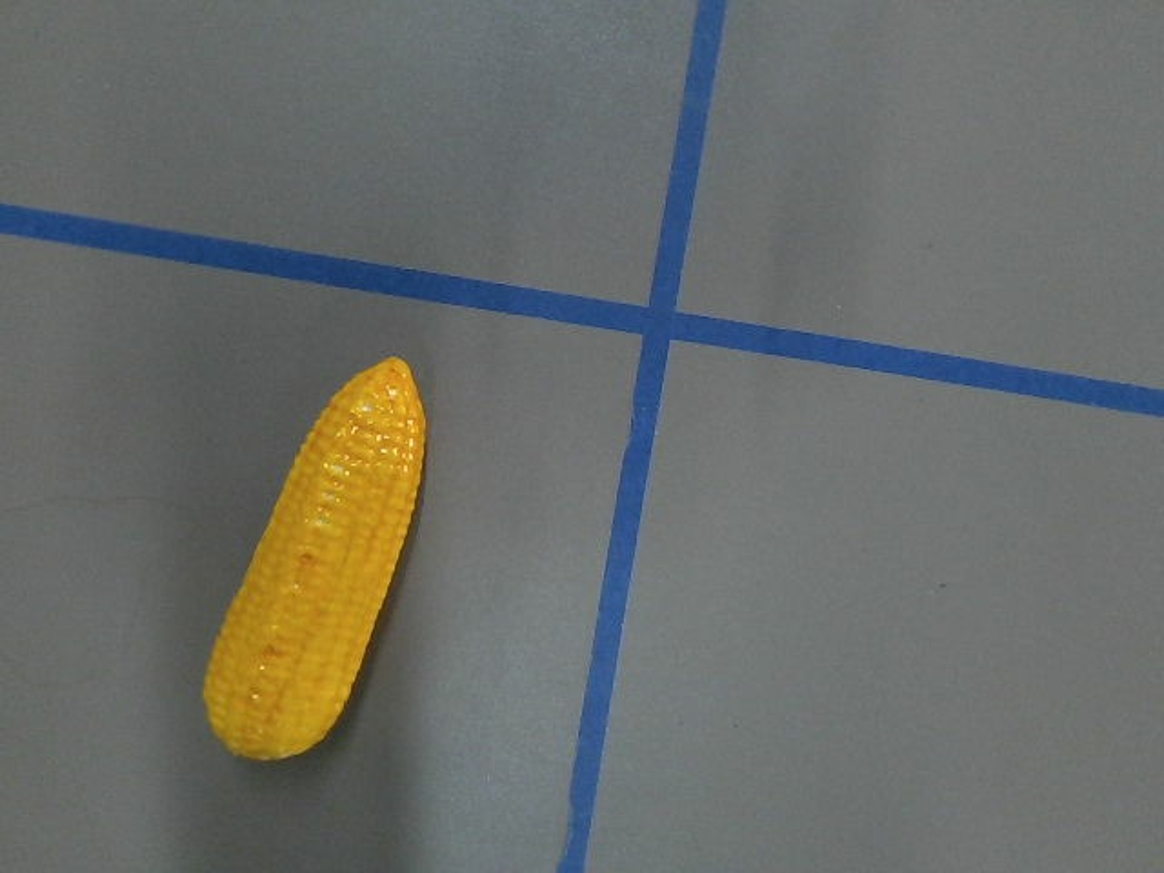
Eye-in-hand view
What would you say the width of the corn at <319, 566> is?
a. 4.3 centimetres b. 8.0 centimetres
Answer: a
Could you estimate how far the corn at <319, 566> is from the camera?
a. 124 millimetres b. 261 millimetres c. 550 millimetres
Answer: b
